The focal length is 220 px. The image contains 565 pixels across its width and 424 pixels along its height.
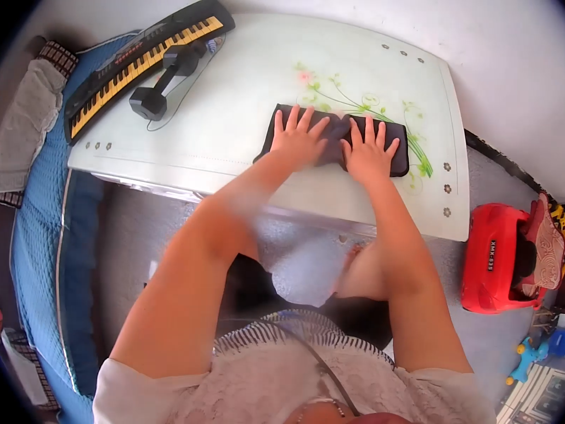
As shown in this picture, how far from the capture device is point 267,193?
0.387m

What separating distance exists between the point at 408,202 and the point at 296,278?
0.591 meters

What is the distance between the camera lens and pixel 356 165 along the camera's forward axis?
426mm

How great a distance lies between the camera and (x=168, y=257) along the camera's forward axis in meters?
0.230

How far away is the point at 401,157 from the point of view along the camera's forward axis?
1.471ft

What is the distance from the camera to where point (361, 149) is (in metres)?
0.427

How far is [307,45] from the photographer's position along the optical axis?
0.524 metres

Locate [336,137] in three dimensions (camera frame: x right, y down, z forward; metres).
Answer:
(0.117, -0.164, 0.452)

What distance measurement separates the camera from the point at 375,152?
423mm

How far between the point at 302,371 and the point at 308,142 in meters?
0.406

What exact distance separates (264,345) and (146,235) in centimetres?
99.9

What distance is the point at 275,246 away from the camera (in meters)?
0.904

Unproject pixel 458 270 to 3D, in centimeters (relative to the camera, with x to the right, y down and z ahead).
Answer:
(90.7, 31.4, 82.8)

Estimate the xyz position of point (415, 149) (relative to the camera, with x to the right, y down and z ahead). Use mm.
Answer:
(339, -162, 465)

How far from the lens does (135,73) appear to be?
0.478m
